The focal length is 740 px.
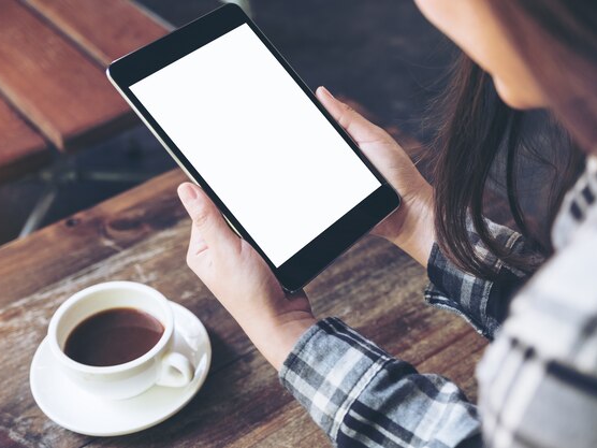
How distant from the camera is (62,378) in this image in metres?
0.72

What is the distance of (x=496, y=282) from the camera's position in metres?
0.78

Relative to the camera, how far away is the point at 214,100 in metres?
0.76

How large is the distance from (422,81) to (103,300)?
1.76 meters

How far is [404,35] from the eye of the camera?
2499mm

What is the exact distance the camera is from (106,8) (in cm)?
155

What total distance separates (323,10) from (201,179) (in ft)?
6.74

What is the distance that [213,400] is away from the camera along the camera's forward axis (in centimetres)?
72

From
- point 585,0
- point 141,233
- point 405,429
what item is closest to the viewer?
point 585,0

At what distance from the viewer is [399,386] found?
0.63m

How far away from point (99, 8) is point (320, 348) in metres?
1.13

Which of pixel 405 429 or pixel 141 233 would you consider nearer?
pixel 405 429

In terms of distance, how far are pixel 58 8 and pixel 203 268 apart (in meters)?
1.01

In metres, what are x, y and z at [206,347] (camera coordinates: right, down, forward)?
(-0.09, 0.13, 0.76)

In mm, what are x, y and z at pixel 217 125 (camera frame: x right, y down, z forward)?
(-82, -100, 749)

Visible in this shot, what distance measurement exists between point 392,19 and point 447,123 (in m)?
1.90

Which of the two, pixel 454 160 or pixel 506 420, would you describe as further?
pixel 454 160

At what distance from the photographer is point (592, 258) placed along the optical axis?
39 centimetres

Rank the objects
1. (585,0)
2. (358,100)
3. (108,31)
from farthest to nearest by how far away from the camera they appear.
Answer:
(358,100)
(108,31)
(585,0)

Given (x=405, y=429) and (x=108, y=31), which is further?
(x=108, y=31)

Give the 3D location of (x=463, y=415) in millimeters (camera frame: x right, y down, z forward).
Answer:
(135, 156, 606)

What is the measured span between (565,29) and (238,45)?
0.44m

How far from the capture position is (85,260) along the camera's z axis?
88 centimetres
